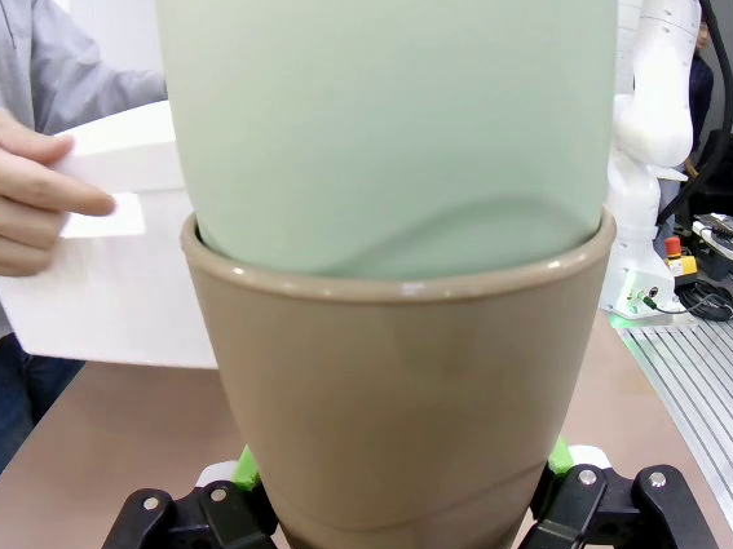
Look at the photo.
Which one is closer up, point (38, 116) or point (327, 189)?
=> Point (327, 189).
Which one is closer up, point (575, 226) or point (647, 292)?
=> Point (575, 226).
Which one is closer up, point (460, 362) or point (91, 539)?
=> Point (460, 362).
